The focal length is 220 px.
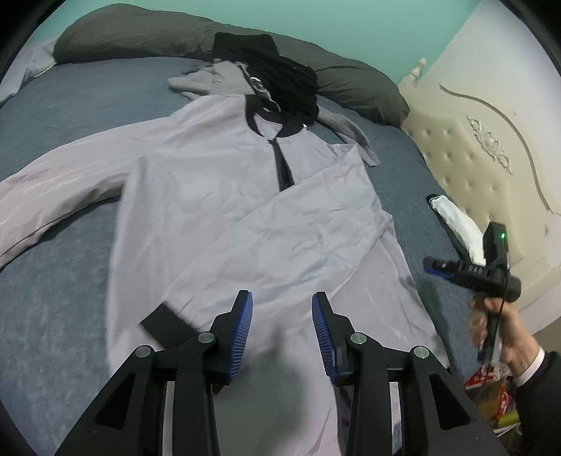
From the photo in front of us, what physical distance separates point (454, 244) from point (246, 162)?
0.686m

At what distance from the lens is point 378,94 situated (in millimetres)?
739

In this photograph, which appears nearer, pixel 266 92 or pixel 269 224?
pixel 269 224

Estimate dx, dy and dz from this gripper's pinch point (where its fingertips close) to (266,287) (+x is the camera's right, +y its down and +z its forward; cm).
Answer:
(-1.4, 0.8, 8.3)

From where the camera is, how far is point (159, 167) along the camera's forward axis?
0.232m

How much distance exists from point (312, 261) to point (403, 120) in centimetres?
111.0

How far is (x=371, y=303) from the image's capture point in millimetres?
291

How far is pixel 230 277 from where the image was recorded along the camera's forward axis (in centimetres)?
20.5

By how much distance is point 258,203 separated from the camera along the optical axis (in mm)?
293

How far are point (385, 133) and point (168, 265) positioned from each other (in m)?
0.996

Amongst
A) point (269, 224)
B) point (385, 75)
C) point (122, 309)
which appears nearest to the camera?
point (122, 309)

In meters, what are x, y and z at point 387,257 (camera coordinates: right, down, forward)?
(0.191, 0.024, 0.361)

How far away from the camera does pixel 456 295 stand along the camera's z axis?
1.422ft

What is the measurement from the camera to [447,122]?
0.717 m

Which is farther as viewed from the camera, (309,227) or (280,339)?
(309,227)

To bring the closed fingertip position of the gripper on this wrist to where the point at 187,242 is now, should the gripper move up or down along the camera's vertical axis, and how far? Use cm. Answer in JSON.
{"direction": "up", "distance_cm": 3.6}

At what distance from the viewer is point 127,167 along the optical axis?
0.650 ft

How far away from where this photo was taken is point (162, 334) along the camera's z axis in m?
0.156

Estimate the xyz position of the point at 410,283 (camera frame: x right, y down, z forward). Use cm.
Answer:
(24.2, 7.3, 35.4)

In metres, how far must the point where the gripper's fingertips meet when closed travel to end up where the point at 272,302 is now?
0.075

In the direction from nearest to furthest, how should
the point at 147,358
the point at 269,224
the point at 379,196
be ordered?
the point at 147,358 → the point at 269,224 → the point at 379,196

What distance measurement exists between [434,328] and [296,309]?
33.0 centimetres

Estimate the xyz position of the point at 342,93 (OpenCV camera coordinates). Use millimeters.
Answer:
(261, -638, 735)

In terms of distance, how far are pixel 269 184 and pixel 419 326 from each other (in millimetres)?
349

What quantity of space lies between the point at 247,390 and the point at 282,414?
0.044 metres

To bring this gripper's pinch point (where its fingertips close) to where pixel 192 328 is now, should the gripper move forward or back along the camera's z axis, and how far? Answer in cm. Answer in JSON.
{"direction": "forward", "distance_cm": 3.4}

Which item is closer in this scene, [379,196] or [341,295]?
[341,295]
